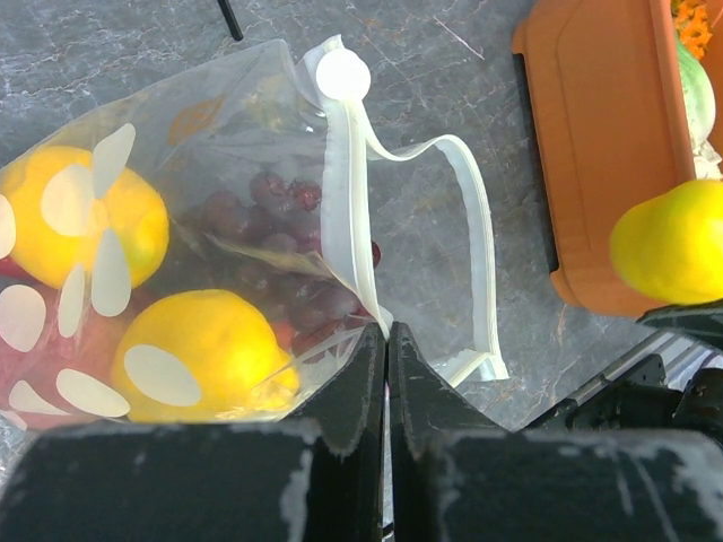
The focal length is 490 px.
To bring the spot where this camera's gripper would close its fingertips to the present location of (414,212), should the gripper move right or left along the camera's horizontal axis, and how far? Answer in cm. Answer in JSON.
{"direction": "right", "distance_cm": 3.9}

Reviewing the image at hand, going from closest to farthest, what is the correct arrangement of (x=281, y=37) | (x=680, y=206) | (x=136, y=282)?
(x=136, y=282) → (x=680, y=206) → (x=281, y=37)

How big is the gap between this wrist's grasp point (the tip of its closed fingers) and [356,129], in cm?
6.4

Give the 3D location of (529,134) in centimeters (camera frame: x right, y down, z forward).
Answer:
(18.1, -14.7, 51.5)

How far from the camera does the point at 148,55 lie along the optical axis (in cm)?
32.9

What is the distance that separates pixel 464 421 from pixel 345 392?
0.025m

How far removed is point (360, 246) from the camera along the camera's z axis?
13.9 cm

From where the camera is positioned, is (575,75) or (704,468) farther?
(575,75)

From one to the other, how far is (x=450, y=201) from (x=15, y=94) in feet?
1.066

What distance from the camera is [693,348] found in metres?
0.659

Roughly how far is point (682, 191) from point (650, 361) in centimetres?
46.3

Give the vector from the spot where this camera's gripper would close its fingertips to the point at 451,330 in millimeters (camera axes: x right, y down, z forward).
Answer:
(74, 35, 293)

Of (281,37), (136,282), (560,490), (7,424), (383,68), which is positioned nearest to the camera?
(560,490)

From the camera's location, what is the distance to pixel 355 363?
0.108 m

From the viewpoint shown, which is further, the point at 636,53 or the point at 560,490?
the point at 636,53

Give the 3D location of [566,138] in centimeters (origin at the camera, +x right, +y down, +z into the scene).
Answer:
(20.1, -13.0, 46.4)

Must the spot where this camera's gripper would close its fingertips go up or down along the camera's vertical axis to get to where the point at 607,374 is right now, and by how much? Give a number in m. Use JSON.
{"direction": "down", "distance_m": 0.103}

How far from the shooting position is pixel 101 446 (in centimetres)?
3.4

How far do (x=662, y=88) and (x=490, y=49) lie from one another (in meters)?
0.186

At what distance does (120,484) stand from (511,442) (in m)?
0.026

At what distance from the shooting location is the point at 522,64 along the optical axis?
20.36 inches

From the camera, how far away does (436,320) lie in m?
0.435

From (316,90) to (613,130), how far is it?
356mm

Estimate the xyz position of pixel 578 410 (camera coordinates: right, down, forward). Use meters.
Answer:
(0.240, 0.154, 0.520)

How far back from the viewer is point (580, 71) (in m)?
0.438

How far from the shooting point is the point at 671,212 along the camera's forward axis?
0.208 m

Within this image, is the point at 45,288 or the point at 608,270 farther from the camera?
the point at 608,270
